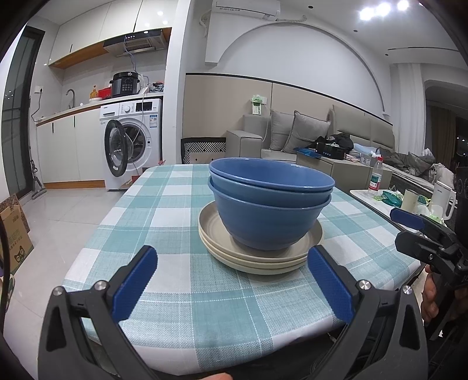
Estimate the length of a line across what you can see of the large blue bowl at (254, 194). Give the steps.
True span ~ 12.5 cm
Opposite edges: (212, 185), (326, 200)
Apparent span = sqrt((326 - 212)**2 + (200 - 185)**2) = 115 px
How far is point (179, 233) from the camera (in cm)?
29.1
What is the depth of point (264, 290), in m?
0.195
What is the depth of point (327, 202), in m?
0.183
